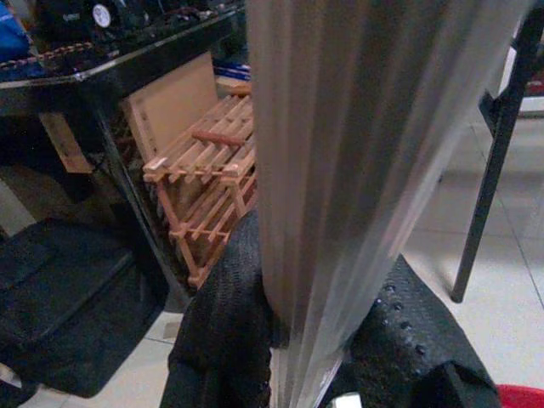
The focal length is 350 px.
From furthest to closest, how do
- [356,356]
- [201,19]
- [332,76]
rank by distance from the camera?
[201,19]
[356,356]
[332,76]

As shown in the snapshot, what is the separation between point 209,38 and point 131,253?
2.190ft

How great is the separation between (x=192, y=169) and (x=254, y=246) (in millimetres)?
725

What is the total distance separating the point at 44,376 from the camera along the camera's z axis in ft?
2.820

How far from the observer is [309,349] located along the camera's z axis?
64 millimetres

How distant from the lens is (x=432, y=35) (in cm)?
4.0

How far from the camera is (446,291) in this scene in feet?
3.055

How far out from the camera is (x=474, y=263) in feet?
3.241

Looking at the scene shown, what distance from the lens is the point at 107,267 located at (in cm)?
89.3

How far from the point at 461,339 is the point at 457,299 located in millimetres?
972

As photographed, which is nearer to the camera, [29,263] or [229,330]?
[229,330]

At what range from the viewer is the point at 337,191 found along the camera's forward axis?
0.182 ft

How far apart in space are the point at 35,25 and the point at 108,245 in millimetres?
615

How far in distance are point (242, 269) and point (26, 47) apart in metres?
1.098

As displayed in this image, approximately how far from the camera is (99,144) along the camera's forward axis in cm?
72.1

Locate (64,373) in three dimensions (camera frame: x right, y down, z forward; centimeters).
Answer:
(-51.3, 41.0, 83.8)

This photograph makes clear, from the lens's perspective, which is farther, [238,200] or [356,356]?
[238,200]

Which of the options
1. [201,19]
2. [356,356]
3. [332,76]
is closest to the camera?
[332,76]

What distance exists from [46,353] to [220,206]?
1.754 feet

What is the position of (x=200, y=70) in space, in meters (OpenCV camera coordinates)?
(-0.230, -0.413, 1.058)

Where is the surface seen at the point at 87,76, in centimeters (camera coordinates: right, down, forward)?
(-35.7, -24.4, 65.6)

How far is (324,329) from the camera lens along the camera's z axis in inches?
2.38
